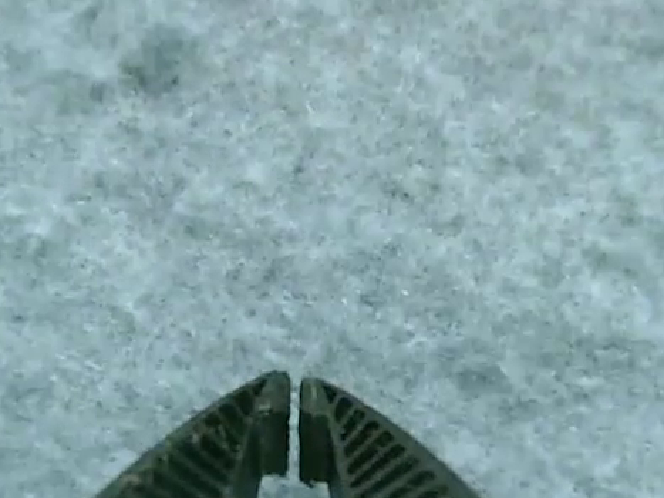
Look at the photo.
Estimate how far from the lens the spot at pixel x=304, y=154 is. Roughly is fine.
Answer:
~146 millimeters
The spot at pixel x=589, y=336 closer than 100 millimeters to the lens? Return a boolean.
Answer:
False
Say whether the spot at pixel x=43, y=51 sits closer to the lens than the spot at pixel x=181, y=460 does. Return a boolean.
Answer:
False
